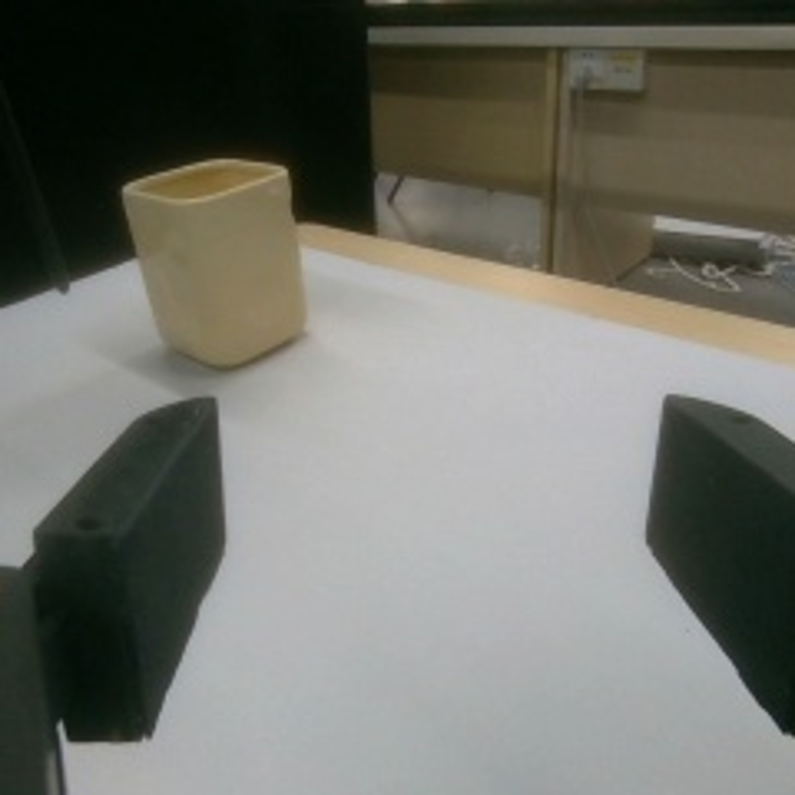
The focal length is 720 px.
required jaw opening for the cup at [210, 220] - 93 millimetres
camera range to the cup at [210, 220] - 395 millimetres
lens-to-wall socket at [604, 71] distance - 1483 millimetres
